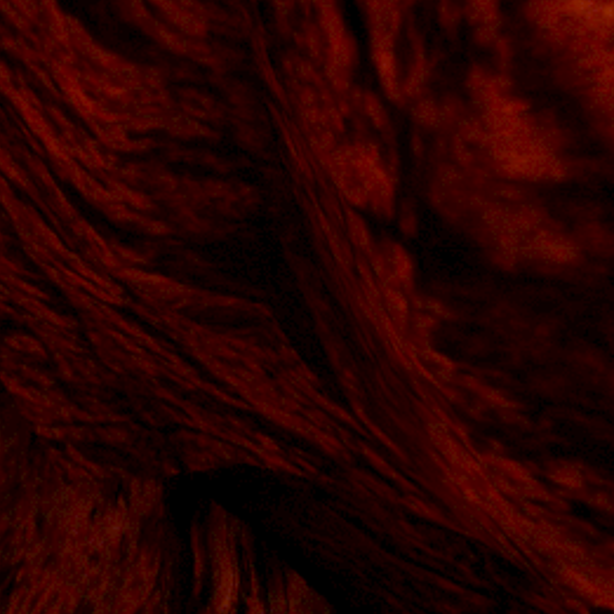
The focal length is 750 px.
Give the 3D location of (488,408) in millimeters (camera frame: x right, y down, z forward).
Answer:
(349, 184, 1623)

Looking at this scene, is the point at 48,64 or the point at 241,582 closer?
the point at 48,64

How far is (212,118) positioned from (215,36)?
0.95 ft

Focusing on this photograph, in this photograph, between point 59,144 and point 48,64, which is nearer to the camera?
point 48,64

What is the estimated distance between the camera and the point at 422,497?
3399 mm

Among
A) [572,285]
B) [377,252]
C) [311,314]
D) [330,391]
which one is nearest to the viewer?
[572,285]

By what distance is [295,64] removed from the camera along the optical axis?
153cm

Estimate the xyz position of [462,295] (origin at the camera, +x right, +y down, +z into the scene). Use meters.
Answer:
(0.27, -0.03, 1.42)

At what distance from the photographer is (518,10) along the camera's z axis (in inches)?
43.3

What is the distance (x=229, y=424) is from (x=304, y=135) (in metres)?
2.37

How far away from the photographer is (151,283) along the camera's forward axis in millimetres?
2651

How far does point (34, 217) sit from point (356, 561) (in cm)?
453

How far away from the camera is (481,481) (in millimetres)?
1985

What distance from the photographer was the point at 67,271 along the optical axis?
10.5ft

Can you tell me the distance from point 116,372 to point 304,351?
1.47 m

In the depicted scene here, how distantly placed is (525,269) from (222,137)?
1089 millimetres

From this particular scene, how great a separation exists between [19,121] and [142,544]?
4.57 m

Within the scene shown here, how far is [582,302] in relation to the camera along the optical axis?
1346mm

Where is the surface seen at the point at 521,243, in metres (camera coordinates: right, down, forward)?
(0.35, -0.12, 1.32)

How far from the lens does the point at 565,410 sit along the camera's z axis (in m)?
1.53

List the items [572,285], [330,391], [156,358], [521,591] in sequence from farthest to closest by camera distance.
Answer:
[521,591]
[156,358]
[330,391]
[572,285]

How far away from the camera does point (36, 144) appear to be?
2.41m

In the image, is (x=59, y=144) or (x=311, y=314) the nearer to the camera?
(x=59, y=144)
